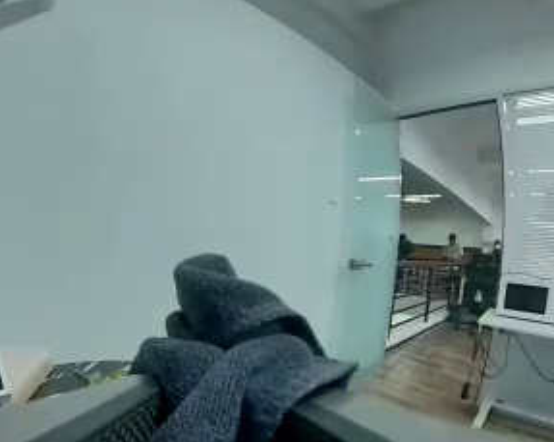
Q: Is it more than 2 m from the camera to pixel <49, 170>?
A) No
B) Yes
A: A)
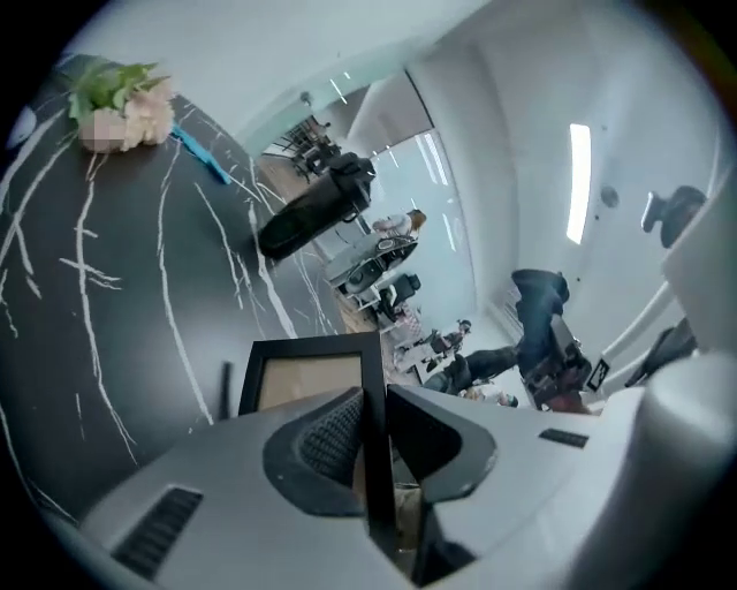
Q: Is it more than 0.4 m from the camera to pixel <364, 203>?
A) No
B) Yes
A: A)
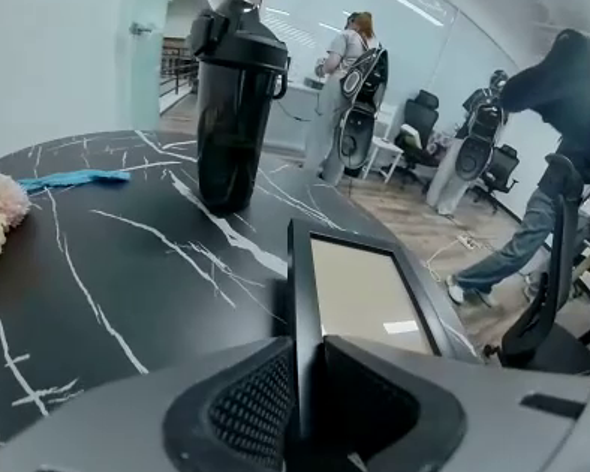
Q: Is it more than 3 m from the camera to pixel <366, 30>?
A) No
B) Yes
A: A)
